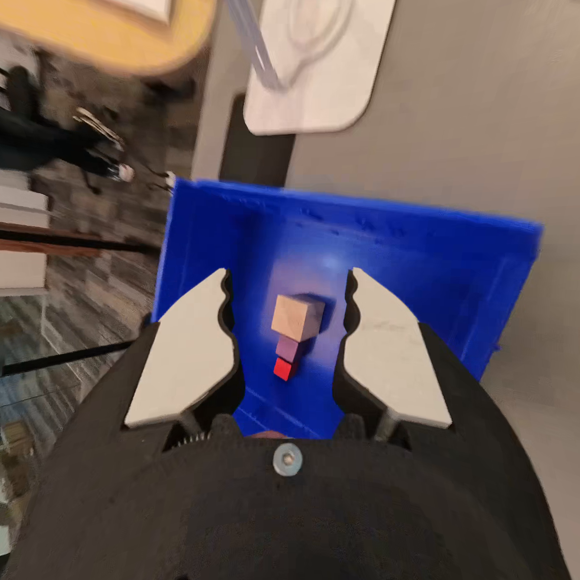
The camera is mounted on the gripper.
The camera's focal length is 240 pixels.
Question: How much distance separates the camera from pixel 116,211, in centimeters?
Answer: 200.2 centimeters

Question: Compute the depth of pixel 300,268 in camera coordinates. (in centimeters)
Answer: 28.7 centimeters

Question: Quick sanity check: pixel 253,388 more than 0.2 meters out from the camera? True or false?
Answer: True

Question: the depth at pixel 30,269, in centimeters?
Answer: 284.2 centimeters

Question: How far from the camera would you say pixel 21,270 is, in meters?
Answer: 2.782 meters

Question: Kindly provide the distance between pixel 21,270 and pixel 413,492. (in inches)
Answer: 162.9 inches

